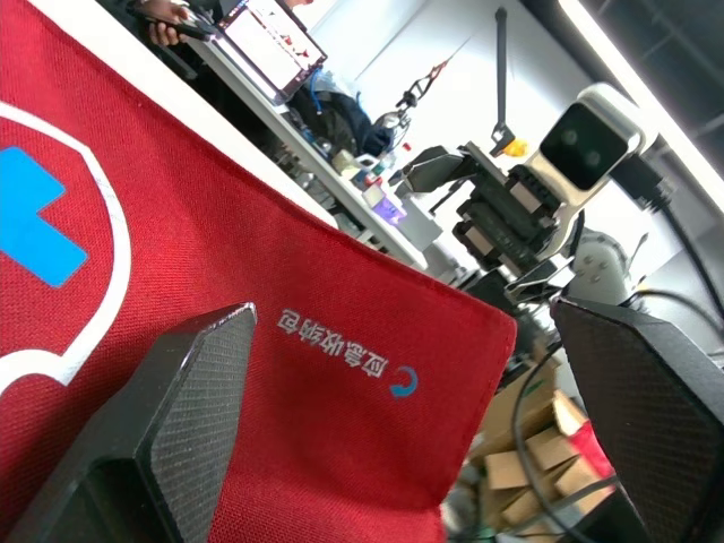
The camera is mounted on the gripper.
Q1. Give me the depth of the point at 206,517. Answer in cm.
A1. 7.2

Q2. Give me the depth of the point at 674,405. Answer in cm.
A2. 6.3

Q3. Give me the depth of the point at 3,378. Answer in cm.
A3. 7.0

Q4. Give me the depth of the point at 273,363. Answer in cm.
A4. 11.2

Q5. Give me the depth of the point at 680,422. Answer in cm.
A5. 6.2

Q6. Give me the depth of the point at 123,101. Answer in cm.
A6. 11.7

